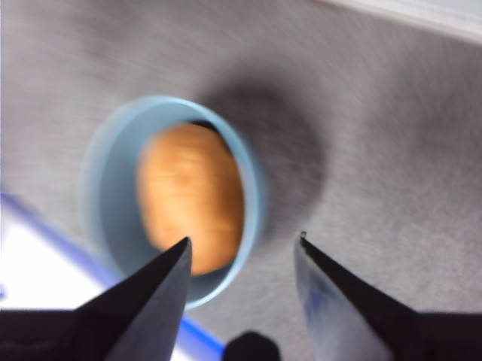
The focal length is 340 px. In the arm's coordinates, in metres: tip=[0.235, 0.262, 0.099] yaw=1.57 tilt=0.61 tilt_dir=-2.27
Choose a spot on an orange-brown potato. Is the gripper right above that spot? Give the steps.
Orange-brown potato: at (190, 188)
Where the gripper would land: (310, 222)
Offset right in the picture ≈ -0.050 m
Offset up in the picture ≈ 0.021 m
Picture right, in the arm's axes = (cos(yaw), sin(yaw)) = (cos(1.57), sin(1.57)) = (0.001, 1.000)
Picture up, in the arm's axes = (-sin(yaw), cos(yaw)) = (-1.000, 0.001)
Move = offset right · picture right + offset up · picture up = -0.050 · (0.001, 1.000) + 0.021 · (-1.000, 0.001) = (-0.021, -0.050) m
Target = tip + move = (0.235, 0.262) + (-0.021, -0.050) = (0.214, 0.212) m
Length of the move = √((-0.021)² + (-0.050)²) = 0.054 m
Lined up (within 0.02 m)? 0.054 ≥ 0.02, so no
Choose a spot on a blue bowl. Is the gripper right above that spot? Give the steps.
Blue bowl: at (111, 214)
Where the gripper would land: (310, 222)
Offset right in the picture ≈ -0.125 m
Offset up in the picture ≈ 0.001 m
Picture right, in the arm's axes = (cos(yaw), sin(yaw)) = (cos(1.57), sin(1.57)) = (0.001, 1.000)
Picture up, in the arm's axes = (-sin(yaw), cos(yaw)) = (-1.000, 0.001)
Move = offset right · picture right + offset up · picture up = -0.125 · (0.001, 1.000) + 0.001 · (-1.000, 0.001) = (-0.001, -0.125) m
Target = tip + move = (0.235, 0.262) + (-0.001, -0.125) = (0.234, 0.137) m
Length of the move = √((-0.001)² + (-0.125)²) = 0.125 m
Lined up (within 0.02 m)? 0.125 ≥ 0.02, so no
